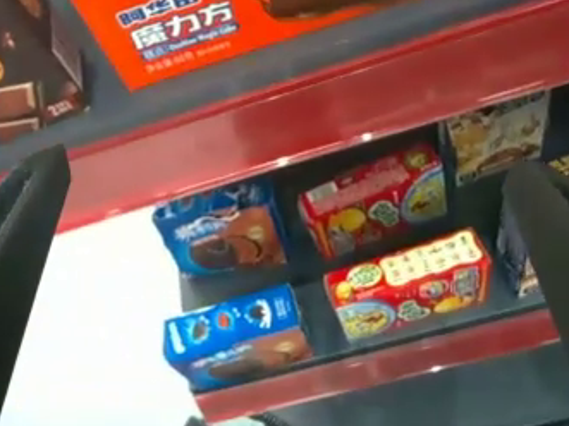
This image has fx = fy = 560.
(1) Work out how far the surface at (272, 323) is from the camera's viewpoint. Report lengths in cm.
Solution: 53.4 cm
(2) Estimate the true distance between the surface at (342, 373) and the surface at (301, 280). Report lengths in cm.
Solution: 11.4 cm
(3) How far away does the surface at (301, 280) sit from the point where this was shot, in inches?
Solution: 25.8 in
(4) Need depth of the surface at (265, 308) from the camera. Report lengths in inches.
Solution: 21.4 in
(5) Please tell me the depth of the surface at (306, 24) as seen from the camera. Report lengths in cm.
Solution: 26.2 cm
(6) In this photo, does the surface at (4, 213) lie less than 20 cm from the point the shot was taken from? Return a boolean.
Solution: True
